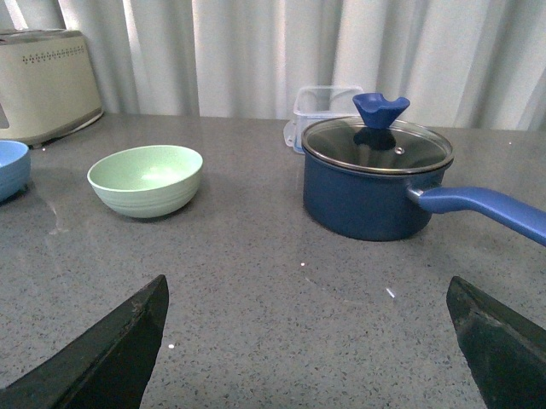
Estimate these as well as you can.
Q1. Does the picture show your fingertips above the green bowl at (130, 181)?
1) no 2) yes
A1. 1

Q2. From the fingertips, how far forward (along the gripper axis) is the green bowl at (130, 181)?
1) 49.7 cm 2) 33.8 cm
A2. 2

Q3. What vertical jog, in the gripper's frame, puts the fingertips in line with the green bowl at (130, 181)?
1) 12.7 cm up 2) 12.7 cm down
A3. 2

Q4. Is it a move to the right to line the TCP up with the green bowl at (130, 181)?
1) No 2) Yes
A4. 1

